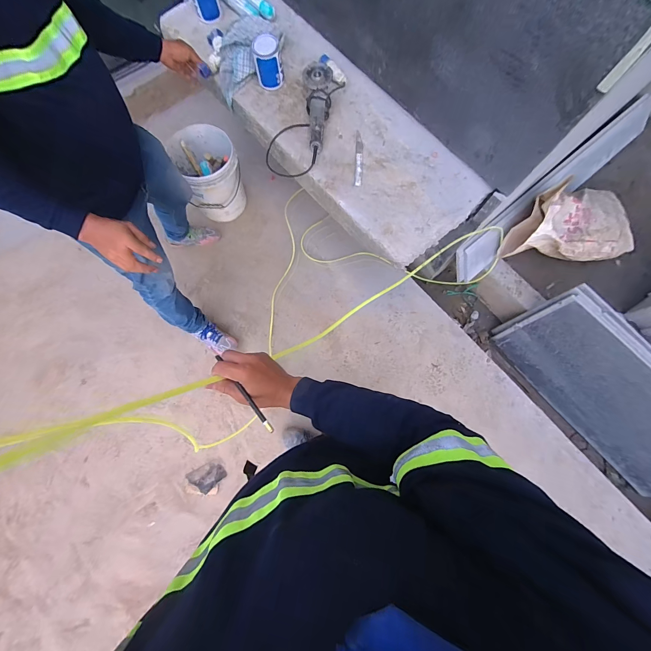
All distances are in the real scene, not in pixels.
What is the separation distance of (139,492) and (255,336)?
858mm

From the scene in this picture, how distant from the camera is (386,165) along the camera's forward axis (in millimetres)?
1098

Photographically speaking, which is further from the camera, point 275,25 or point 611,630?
point 275,25

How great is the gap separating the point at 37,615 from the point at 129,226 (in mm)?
1687

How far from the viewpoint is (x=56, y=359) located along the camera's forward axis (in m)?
1.459

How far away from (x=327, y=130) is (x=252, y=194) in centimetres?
75.2

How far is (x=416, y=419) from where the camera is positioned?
1.133ft

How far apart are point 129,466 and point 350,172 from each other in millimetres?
1569

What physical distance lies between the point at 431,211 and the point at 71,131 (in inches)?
39.25

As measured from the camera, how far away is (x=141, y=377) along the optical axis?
1395 millimetres

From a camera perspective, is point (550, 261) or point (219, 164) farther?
point (550, 261)

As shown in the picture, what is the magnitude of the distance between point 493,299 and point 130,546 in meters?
2.129

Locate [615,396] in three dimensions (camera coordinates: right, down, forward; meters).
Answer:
(1.306, 0.320, 1.335)

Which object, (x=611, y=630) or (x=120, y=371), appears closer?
(x=611, y=630)

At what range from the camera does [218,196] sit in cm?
144.7

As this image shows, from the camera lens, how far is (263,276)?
1.549 meters

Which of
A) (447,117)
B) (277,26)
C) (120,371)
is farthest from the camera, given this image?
(120,371)

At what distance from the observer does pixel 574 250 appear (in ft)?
4.766

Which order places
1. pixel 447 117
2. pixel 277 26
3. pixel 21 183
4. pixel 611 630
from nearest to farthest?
1. pixel 611 630
2. pixel 21 183
3. pixel 447 117
4. pixel 277 26

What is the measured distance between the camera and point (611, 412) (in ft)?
4.554

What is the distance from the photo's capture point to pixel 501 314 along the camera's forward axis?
5.405ft

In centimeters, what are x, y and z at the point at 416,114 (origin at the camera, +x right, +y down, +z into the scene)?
(33.5, -78.1, 109.4)

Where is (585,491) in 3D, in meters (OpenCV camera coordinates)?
(1.211, 0.776, 1.381)
